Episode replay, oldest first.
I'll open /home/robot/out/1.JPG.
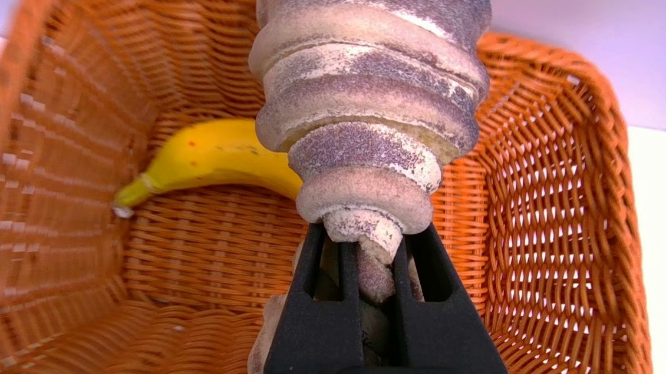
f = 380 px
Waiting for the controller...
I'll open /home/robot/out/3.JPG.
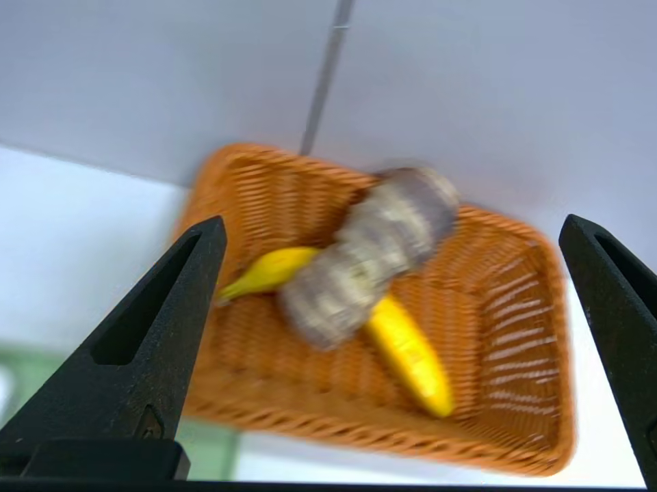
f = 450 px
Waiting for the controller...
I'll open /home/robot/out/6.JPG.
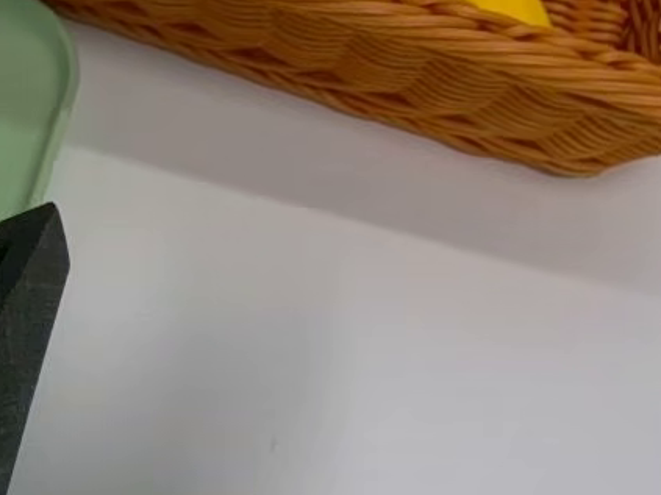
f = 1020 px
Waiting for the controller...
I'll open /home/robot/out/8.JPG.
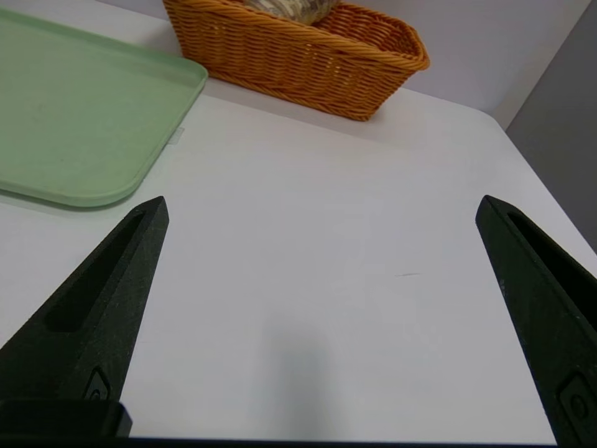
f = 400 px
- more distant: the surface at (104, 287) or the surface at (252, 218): the surface at (252, 218)
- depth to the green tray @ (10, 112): 12.1 inches
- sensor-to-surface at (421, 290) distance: 11.1 inches
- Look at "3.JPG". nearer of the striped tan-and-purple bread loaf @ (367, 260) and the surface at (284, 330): the striped tan-and-purple bread loaf @ (367, 260)
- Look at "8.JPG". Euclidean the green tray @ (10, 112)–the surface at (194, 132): 5.6 inches
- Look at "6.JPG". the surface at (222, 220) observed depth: 12.8 inches
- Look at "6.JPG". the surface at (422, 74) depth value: 12.2 inches
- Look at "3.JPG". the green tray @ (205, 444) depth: 12.5 inches
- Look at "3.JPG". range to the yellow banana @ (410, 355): 13.0 inches
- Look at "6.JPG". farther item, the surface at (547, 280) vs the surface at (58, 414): the surface at (547, 280)
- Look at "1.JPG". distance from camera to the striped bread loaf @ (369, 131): 3.3 inches
